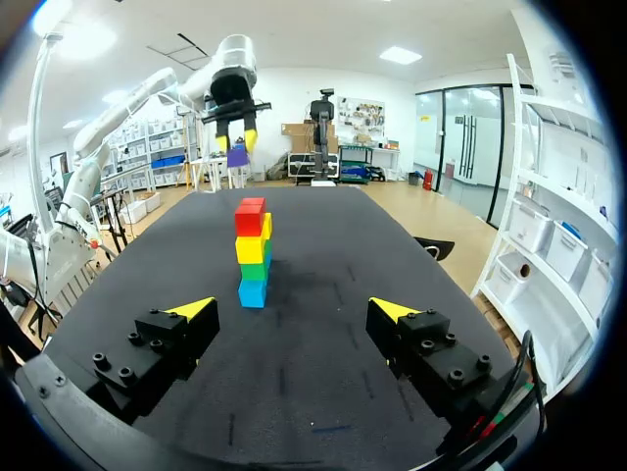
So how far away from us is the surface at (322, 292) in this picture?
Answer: roughly 11.1 in
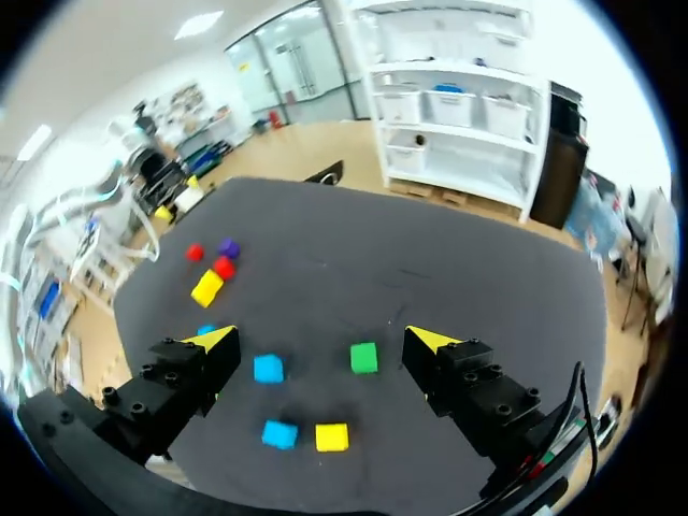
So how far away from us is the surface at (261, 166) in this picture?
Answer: roughly 112.5 in
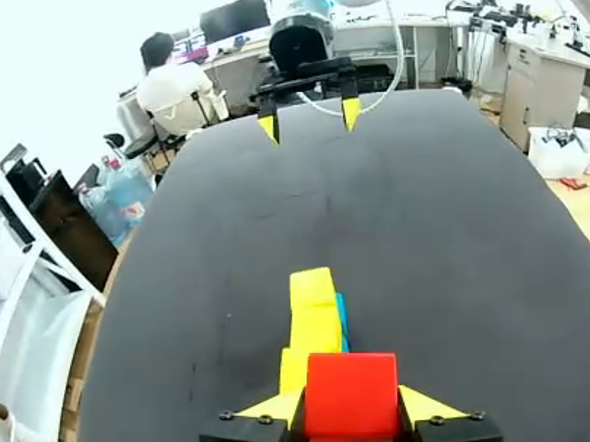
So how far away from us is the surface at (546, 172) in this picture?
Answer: roughly 55.5 in
